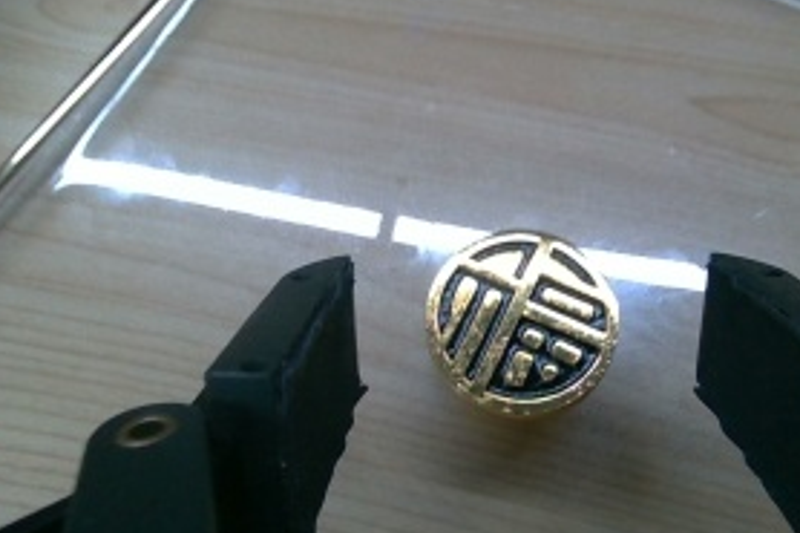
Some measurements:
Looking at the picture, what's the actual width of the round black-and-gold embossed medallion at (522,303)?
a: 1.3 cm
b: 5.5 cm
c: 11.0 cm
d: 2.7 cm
d
